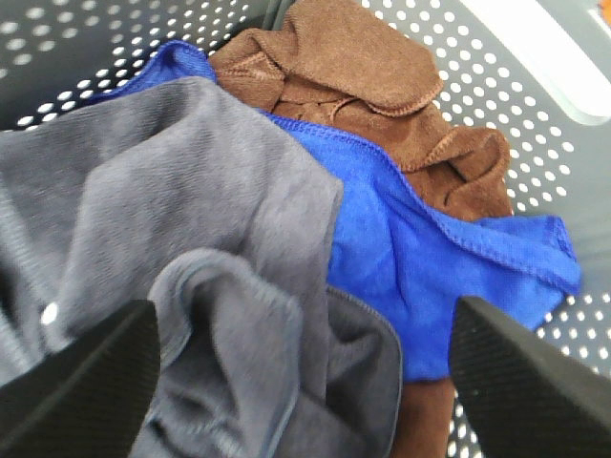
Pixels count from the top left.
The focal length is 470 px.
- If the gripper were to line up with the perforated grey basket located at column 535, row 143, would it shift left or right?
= right
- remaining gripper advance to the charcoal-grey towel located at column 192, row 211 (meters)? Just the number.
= 0.097
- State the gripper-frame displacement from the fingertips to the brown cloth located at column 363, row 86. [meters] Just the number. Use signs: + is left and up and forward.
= [-0.037, 0.042, 0.179]
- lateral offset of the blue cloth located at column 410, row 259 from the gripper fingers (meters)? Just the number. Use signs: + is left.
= -0.064
